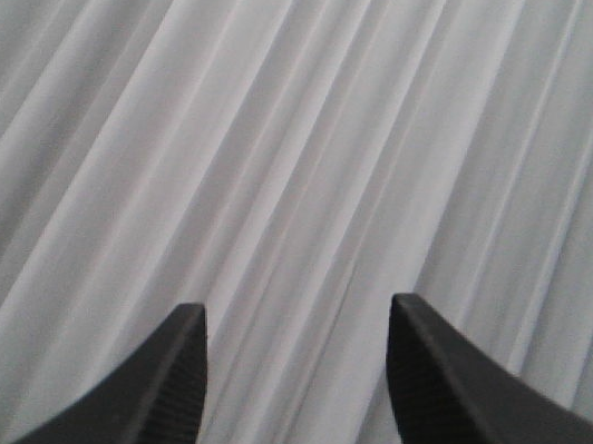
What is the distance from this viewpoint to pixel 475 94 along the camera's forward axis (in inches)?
41.65

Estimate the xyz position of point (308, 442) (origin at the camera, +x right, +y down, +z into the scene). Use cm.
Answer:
(2.0, 38.9, 100.3)

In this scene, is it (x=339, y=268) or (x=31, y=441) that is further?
(x=339, y=268)

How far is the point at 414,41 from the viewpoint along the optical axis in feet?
3.42

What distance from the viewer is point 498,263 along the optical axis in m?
1.10

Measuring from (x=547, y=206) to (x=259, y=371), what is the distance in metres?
0.66

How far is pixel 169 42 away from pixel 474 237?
2.208ft

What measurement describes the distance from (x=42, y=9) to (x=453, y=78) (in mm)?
744

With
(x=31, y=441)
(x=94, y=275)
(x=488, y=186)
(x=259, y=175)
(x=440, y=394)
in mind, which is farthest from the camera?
(x=488, y=186)

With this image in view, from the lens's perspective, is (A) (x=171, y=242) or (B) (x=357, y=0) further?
(B) (x=357, y=0)

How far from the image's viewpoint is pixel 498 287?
3.621ft

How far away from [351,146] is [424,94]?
18.3 centimetres

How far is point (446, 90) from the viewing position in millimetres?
1060

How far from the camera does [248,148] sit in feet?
3.26

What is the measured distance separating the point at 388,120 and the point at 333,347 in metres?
0.43

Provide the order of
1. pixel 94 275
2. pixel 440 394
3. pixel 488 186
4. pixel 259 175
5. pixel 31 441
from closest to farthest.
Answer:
pixel 31 441
pixel 440 394
pixel 94 275
pixel 259 175
pixel 488 186

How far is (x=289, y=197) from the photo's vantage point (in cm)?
100.2

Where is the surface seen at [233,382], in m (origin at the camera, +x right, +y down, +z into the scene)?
(-0.109, 0.278, 0.979)

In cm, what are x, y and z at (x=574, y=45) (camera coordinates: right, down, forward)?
(59.0, -37.7, 117.3)

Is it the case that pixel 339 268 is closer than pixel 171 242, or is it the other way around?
pixel 171 242

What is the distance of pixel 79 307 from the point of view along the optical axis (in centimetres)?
92.3

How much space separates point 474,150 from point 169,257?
60.7cm

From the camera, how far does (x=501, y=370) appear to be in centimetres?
8.9
